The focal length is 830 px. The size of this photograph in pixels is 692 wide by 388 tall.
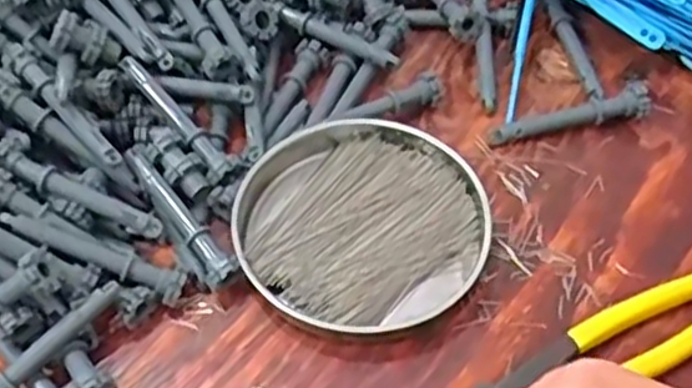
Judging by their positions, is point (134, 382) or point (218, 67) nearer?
point (134, 382)

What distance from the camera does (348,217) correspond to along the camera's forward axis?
1.441ft

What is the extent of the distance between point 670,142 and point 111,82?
32.8 centimetres

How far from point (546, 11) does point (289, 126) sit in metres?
0.191

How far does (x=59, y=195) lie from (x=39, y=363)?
88 millimetres

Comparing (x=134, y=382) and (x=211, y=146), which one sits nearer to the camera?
(x=134, y=382)

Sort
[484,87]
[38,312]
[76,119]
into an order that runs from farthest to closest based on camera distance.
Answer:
[484,87] > [76,119] > [38,312]

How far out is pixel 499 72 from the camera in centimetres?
51.5

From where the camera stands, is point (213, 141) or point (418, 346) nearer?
point (418, 346)

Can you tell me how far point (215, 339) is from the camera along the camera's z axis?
1.376ft

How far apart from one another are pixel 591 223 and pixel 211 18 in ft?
0.835

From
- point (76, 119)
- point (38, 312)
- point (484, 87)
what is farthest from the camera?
point (484, 87)

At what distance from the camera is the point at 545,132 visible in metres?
0.495

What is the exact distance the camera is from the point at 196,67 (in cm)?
50.3

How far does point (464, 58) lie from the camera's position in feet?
1.749

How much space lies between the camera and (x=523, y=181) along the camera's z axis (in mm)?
475

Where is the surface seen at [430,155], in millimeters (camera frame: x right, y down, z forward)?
(48, -22, 471)

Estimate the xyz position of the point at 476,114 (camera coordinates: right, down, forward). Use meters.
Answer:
(0.079, -0.048, 0.505)

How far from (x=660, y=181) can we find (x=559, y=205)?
6.0 cm

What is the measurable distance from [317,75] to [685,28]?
8.88 inches

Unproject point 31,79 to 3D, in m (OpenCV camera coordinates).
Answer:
(-0.177, -0.065, 0.463)

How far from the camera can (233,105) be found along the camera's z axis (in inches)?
19.31

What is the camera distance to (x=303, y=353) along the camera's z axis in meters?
0.414
